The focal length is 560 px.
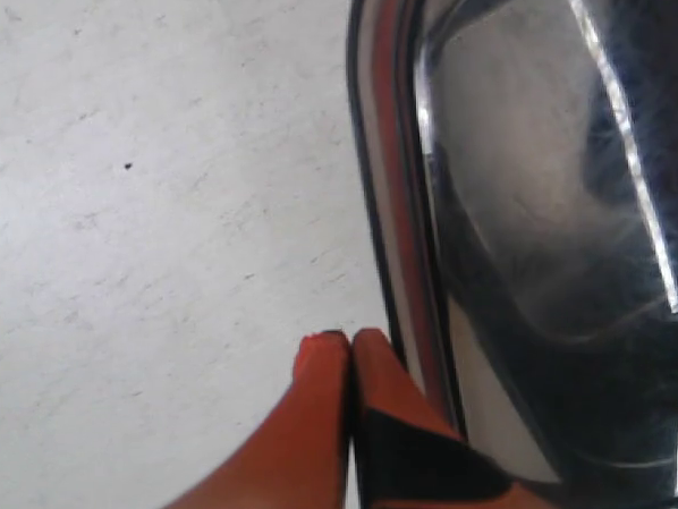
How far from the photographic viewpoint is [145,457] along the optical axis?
20.8 centimetres

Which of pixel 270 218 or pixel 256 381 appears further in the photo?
pixel 256 381

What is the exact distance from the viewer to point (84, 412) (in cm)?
19.9

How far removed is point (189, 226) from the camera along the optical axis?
17.6cm

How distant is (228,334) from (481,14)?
128mm

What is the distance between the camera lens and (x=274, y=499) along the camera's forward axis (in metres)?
0.06

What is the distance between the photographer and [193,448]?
0.21m

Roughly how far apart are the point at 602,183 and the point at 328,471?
144 millimetres

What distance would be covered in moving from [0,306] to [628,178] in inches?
8.02

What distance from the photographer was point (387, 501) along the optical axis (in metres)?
0.06

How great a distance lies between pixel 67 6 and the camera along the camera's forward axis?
0.495 ft

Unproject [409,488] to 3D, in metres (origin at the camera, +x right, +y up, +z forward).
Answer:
(0.008, -0.026, 0.065)

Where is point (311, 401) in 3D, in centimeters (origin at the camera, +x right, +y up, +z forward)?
(-0.4, -2.3, 8.8)

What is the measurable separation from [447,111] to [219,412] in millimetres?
129

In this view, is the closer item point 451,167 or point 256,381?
point 451,167

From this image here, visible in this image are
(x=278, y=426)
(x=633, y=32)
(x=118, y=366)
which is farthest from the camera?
(x=118, y=366)

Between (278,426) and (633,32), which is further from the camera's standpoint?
(633,32)

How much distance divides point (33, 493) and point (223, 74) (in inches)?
6.60

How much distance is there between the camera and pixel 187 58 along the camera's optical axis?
0.16 metres

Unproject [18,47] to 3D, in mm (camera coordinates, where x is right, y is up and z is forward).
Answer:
(-89, 57, 154)

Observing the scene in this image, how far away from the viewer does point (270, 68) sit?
160mm

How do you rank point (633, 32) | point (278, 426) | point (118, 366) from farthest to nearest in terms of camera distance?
point (118, 366)
point (633, 32)
point (278, 426)

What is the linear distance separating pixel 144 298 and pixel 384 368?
0.369ft
